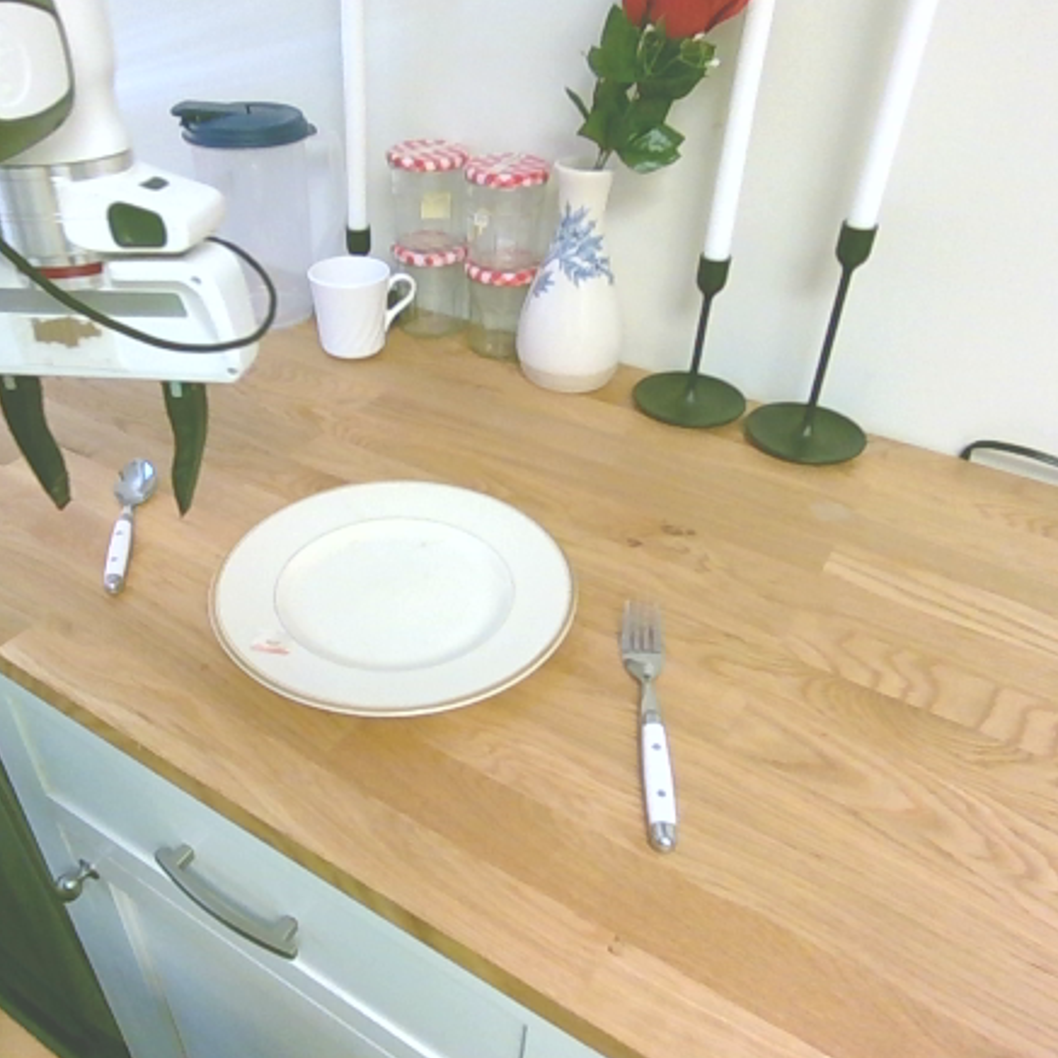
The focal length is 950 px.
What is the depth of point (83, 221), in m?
0.50
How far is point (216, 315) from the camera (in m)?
0.53
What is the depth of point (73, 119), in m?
0.48
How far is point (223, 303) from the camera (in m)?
0.53
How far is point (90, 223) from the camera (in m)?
0.50
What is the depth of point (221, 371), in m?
0.56
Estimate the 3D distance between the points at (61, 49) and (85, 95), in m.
0.04
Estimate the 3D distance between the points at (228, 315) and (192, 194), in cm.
6.8
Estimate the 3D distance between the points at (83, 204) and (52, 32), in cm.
8.4
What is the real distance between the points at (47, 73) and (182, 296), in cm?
13.0
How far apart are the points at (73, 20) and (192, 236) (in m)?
0.11
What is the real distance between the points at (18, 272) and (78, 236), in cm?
5.9
